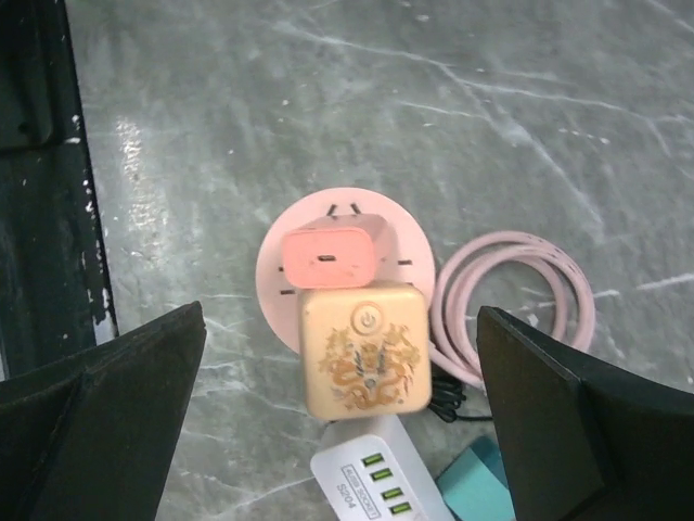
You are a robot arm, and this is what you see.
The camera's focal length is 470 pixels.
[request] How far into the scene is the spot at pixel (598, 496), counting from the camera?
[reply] roughly 74 mm
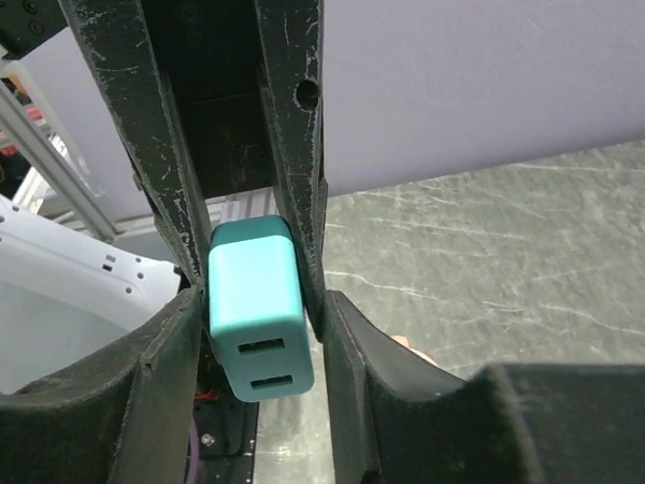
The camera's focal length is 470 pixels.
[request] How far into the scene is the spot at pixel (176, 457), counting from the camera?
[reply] roughly 108 mm
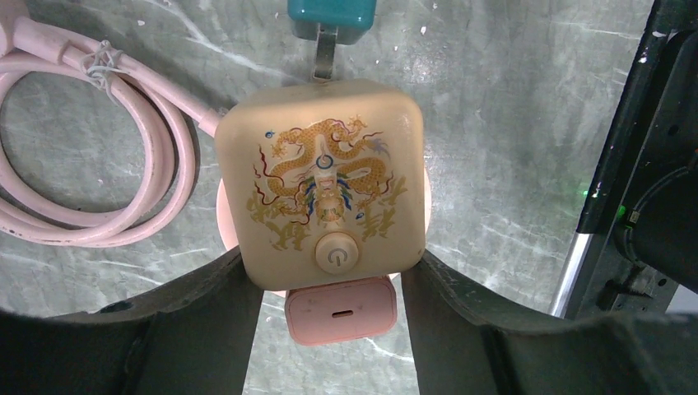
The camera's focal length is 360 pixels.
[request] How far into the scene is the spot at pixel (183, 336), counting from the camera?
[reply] roughly 72 mm
